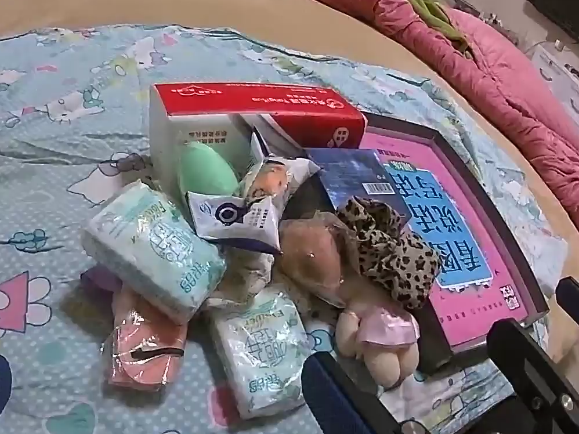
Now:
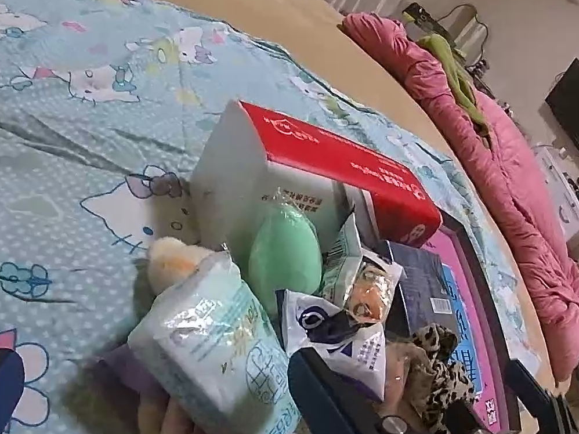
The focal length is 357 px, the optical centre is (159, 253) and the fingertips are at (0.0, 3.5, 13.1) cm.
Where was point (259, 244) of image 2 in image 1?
[179, 175]
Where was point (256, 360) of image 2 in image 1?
[158, 232]
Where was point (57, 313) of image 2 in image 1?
[53, 256]
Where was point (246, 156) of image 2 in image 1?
[160, 120]
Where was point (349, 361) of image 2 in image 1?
[242, 226]
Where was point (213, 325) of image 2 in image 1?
[124, 216]
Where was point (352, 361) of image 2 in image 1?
[244, 225]
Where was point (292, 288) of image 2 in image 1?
[199, 192]
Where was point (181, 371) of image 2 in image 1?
[107, 248]
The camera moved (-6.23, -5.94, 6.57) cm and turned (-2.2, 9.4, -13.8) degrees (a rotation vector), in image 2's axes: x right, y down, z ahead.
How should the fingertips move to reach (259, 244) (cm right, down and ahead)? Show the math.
Match in image 1: (179, 175)
Lens distortion: small
With the camera's turn undone = (179, 175) rotated by (2.2, -9.4, 13.8) degrees = (141, 161)
Parallax in x = 141 - 259 = -118 px
Pixels from centre = 141 - 159 = -18 px
Depth = (focal length * move right - pixels from centre * move ahead) / parallax = (357 * (-6.23) - (-18) * 6.57) / (-118) = (-2224.11 - (-118.26)) / (-118) = -2105.85 / (-118) = 17.8 cm
Right of the camera = (x - centre x) * depth / focal length = (259 - 159) * 17.8 / 357 = 5.0 cm
Down from the camera = (y - centre y) * depth / focal length = (244 - 253) * 17.8 / 357 = -0.4 cm
Offset = (right, down, depth) - fingertips = (5.0, -0.4, 17.8) - (0.0, 3.5, 13.1) = (5.0, -3.9, 4.7) cm
If I closed now, would that point be between the fingertips? no
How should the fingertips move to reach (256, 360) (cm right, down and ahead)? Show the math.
Match in image 1: (158, 232)
Lens distortion: small
With the camera's turn undone = (158, 232) rotated by (2.2, -9.4, 13.8) degrees = (106, 211)
Parallax in x = 106 - 256 = -150 px
Pixels from centre = 106 - 159 = -53 px
Depth = (focal length * move right - pixels from centre * move ahead) / parallax = (357 * (-6.23) - (-53) * 6.57) / (-150) = (-2224.11 - (-348.21)) / (-150) = -1875.9 / (-150) = 12.5 cm
Right of the camera: about 3.6 cm
Down from the camera: about 4.0 cm
Offset = (right, down, depth) - fingertips = (3.6, 4.0, 12.5) - (0.0, 3.5, 13.1) = (3.6, 0.5, -0.6) cm
If I closed now, would that point be between the fingertips? maybe
